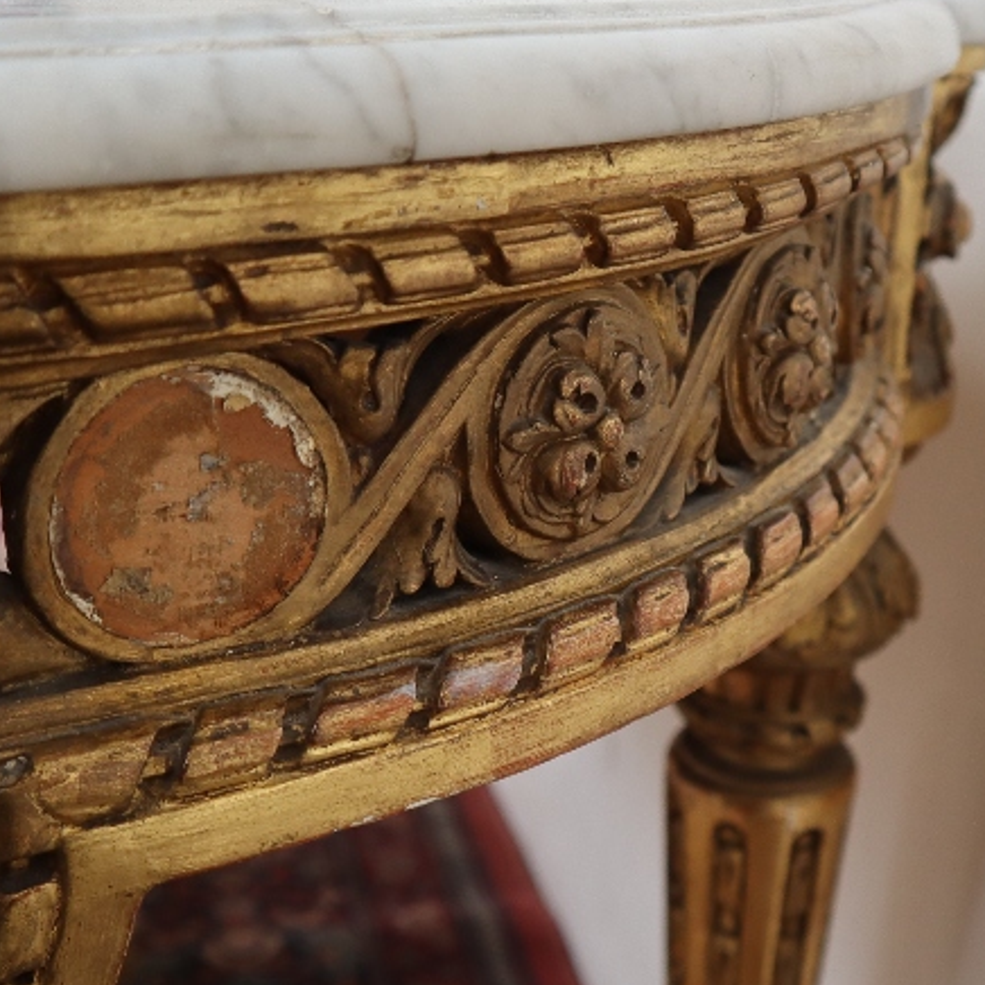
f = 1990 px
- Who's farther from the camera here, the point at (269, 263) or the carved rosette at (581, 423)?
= carved rosette at (581, 423)
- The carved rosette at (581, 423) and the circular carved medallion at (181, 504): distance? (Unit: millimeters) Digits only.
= 92
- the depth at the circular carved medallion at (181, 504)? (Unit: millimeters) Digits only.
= 372
